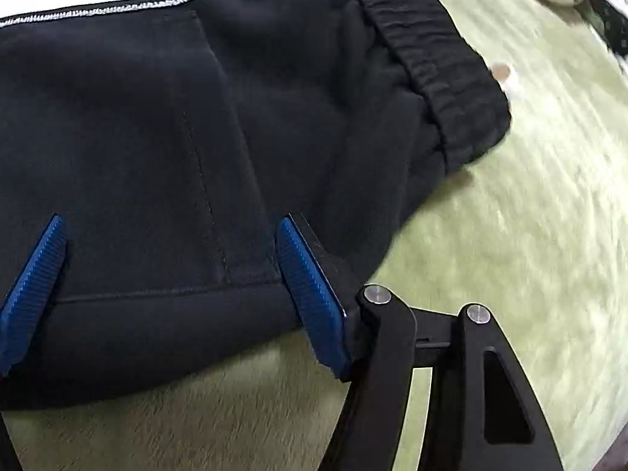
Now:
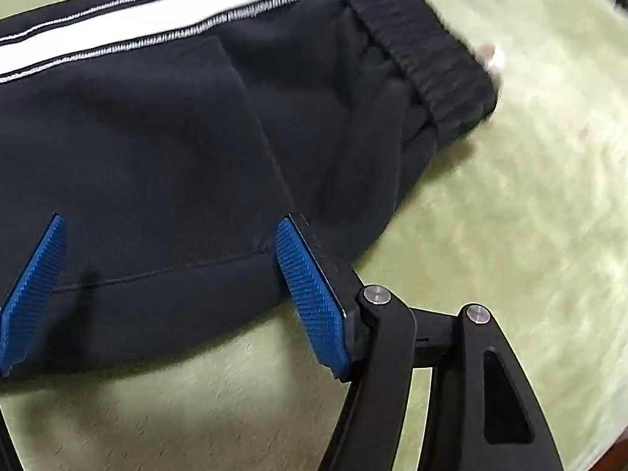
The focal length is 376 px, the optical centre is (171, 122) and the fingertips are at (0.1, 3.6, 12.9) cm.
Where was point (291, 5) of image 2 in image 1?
out of view
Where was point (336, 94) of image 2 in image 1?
[332, 99]
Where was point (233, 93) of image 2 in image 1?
[210, 80]
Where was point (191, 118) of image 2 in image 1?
[161, 103]
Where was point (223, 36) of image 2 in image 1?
[204, 13]
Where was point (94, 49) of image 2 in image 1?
[53, 11]
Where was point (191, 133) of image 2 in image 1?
[160, 121]
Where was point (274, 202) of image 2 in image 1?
[249, 211]
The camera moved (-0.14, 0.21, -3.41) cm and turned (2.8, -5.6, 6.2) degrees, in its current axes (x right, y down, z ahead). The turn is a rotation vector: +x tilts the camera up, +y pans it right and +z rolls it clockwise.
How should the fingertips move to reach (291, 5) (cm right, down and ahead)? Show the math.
Match in image 1: out of view, so can't triangulate
Estimated depth: about 20.9 cm
Right of the camera: about 7.2 cm
Down from the camera: about -7.0 cm
From the fingertips = (right, down, depth) - fingertips = (7.2, -7.0, 20.9) - (0.1, 3.6, 12.9) = (7.1, -10.6, 8.0) cm
Is that point where the fingertips would close? no
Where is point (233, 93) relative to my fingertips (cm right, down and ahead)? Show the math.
Match in image 1: (210, 80)
Lens distortion: small
With the camera's turn undone = (210, 80) rotated by (-2.8, 5.6, -6.2) degrees = (243, 92)
Shift in x = 243 - 233 = 10 px
Pixels from centre = 243 - 171 = 72 px
Depth = (focal length * move right - pixels from centre * move ahead) / shift = (376 * (-0.14) - 72 * (-3.41)) / 10 = (-52.64 - (-245.52)) / 10 = 192.88 / 10 = 19.3 cm
Right of the camera = (x - centre x) * depth / focal length = (233 - 171) * 19.3 / 376 = 3.2 cm
Down from the camera = (y - centre y) * depth / focal length = (93 - 122) * 19.3 / 376 = -1.5 cm
From the fingertips = (right, down, depth) - fingertips = (3.2, -1.5, 19.3) - (0.1, 3.6, 12.9) = (3.1, -5.1, 6.4) cm
Is that point where the fingertips would close? no
